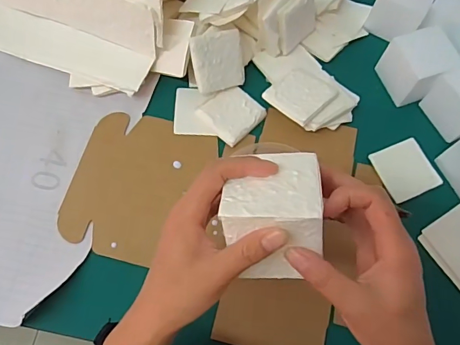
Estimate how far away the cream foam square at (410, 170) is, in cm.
51.1
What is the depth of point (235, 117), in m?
0.517
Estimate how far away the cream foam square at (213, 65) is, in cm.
51.7
